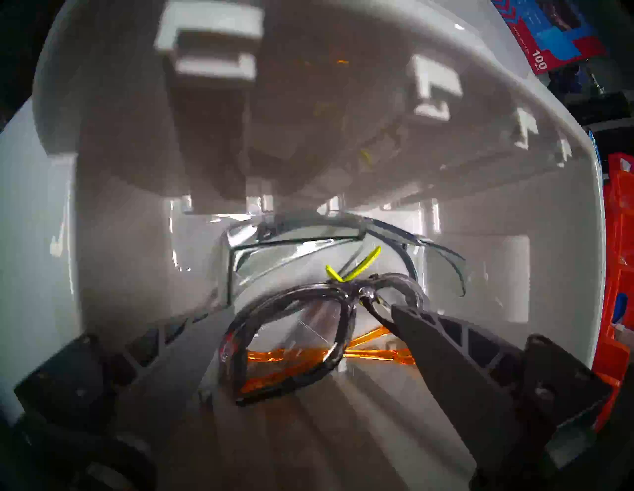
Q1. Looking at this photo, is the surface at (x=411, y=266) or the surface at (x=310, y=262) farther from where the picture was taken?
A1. The surface at (x=411, y=266)

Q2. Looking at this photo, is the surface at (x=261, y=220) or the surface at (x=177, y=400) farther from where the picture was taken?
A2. The surface at (x=261, y=220)

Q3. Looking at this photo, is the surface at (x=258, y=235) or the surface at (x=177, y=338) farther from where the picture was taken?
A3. The surface at (x=258, y=235)

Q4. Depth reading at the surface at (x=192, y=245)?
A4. 0.137 meters

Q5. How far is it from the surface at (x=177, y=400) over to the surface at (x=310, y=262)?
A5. 0.110 meters

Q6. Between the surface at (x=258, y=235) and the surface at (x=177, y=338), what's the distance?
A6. 0.084 meters

